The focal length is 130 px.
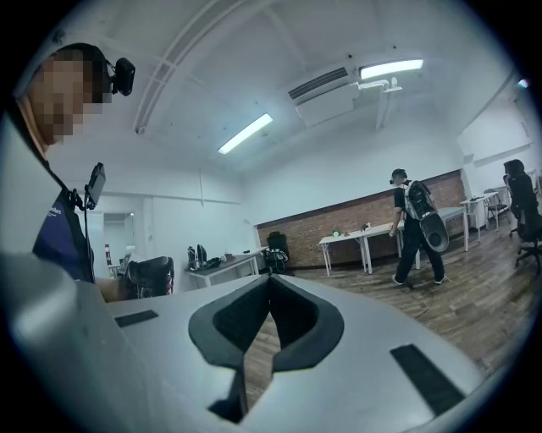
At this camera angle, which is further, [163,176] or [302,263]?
[302,263]

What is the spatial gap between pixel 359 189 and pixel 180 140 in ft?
14.025

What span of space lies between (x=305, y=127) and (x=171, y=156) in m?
3.195

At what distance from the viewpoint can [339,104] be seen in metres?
1.518

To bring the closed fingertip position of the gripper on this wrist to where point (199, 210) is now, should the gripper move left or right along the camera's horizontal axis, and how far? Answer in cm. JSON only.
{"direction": "left", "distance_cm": 163.8}

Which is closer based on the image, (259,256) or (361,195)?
(361,195)

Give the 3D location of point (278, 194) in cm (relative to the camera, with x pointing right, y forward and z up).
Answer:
(21.7, 350.1, 57.1)

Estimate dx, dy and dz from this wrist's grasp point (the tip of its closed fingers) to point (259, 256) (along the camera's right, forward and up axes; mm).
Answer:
(-299, 3397, -1115)

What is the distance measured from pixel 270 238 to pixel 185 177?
8.841 ft

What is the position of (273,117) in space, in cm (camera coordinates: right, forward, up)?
(7.8, 238.6, 212.9)

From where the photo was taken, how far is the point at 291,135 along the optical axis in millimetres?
2769

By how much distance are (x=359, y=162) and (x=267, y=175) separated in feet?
8.043

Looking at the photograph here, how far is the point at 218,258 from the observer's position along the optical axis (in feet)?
7.257

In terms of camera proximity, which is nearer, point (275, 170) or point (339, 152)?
point (339, 152)

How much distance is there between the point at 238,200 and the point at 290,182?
5.451 feet

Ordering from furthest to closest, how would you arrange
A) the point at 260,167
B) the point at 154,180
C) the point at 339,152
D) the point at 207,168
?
the point at 260,167 > the point at 207,168 > the point at 339,152 > the point at 154,180

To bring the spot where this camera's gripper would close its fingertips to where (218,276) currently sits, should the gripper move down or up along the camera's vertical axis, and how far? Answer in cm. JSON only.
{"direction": "down", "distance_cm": 136.0}

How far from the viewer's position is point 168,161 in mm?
2316

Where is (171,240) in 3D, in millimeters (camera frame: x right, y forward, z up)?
(-1924, 2101, -491)

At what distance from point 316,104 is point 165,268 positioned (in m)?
2.456

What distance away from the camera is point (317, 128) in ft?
8.371

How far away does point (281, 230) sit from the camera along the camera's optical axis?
3.626 metres

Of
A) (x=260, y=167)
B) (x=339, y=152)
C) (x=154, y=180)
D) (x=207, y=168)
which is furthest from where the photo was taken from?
(x=260, y=167)

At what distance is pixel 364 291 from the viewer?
5.018 feet

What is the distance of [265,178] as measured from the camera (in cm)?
371.8

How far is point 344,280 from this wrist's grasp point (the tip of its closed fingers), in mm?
2703

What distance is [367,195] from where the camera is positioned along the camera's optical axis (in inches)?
92.18
